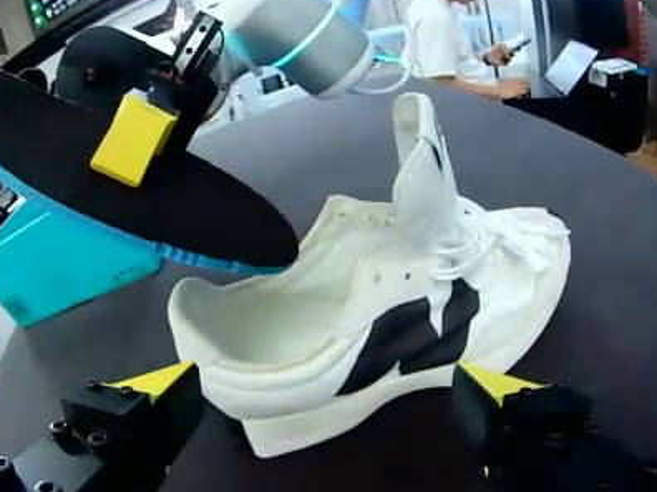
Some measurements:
farther from camera (the point at (x=533, y=131) vs the point at (x=526, y=53)) ... the point at (x=526, y=53)
the point at (x=380, y=35) observed depth ... 76.5 inches
spatial distance the point at (x=425, y=148) to the point at (x=463, y=204) ... 3.0 inches
the point at (x=463, y=204) distance from lens ... 7.8 inches
